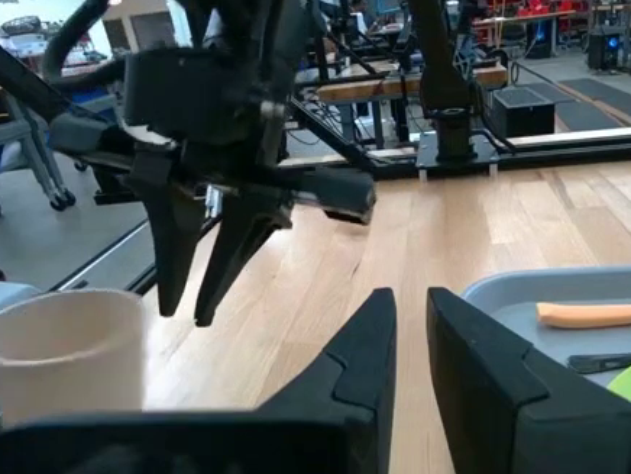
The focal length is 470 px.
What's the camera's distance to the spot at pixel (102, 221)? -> The depth is 373.1 centimeters.
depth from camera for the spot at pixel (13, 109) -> The depth is 395.9 centimeters.
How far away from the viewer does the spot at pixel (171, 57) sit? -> Roughly 22.2 centimeters.
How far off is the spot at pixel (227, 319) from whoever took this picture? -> The depth is 45.6 centimeters.
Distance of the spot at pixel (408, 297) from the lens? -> Looks like 42.8 centimeters.
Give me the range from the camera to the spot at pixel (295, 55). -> It's 26.5 centimeters away.
